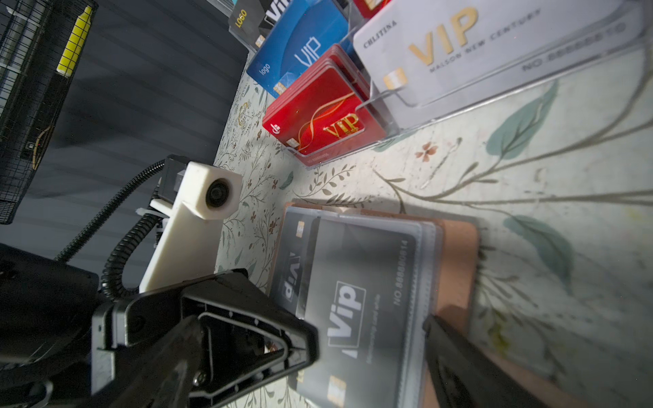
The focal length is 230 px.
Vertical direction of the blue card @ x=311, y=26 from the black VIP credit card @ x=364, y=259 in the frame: up
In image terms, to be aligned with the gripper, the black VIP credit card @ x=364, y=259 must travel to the left.
